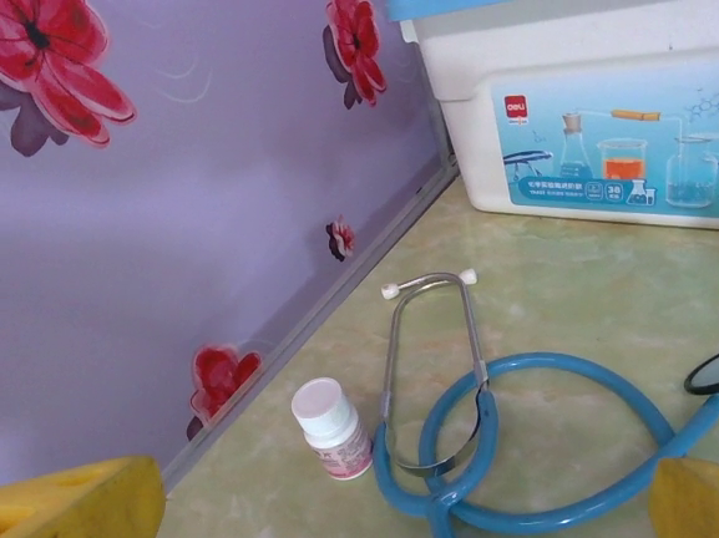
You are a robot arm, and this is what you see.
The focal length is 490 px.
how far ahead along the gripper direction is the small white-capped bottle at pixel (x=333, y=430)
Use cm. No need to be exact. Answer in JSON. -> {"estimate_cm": 10}
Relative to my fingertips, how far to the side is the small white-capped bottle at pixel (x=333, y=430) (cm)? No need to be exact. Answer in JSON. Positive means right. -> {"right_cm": -3}
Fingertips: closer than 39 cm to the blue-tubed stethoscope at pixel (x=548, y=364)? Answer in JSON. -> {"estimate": true}
